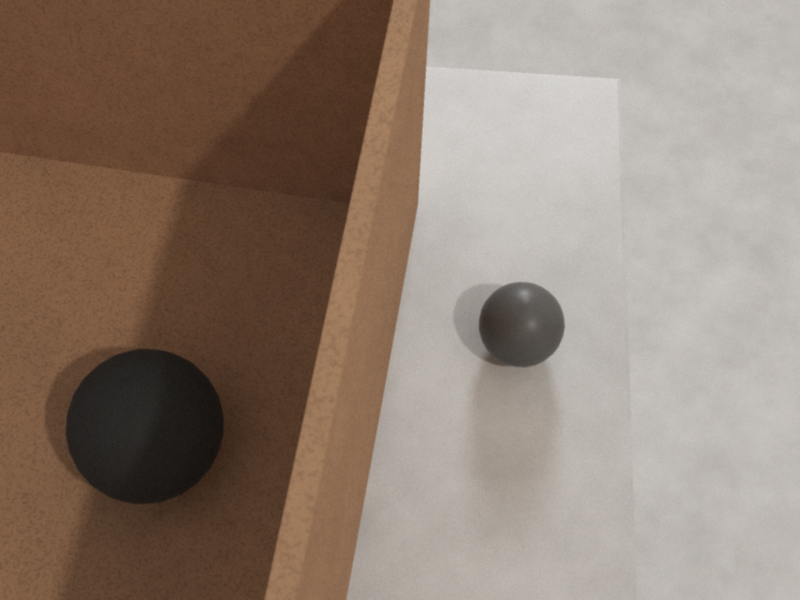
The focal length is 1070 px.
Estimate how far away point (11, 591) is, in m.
0.397
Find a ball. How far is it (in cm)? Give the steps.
Pixel: (522, 324)
Endpoints: (478, 324), (564, 324)
Size in pixels = 564 − 478 = 86 px
Real size ≈ 3.4 cm
Distance from the camera = focal length × real size / size in pixels = 1070 × 3.4 / 86 = 42.3 cm
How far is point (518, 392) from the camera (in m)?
0.439
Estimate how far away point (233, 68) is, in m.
0.403
